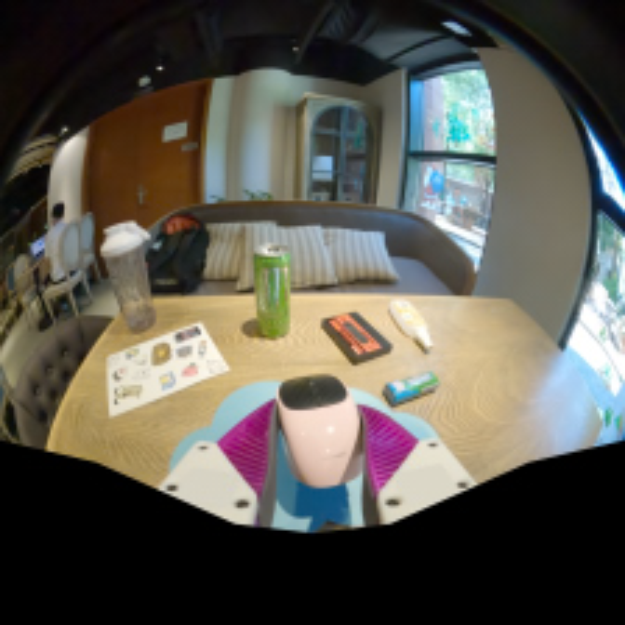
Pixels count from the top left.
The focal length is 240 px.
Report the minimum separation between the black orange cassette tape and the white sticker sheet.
About 18.2 cm.
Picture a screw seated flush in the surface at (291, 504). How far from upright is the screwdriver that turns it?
About 2°.
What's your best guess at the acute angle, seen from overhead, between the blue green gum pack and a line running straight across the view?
About 15°.
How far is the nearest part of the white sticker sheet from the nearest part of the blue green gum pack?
About 23.3 cm.
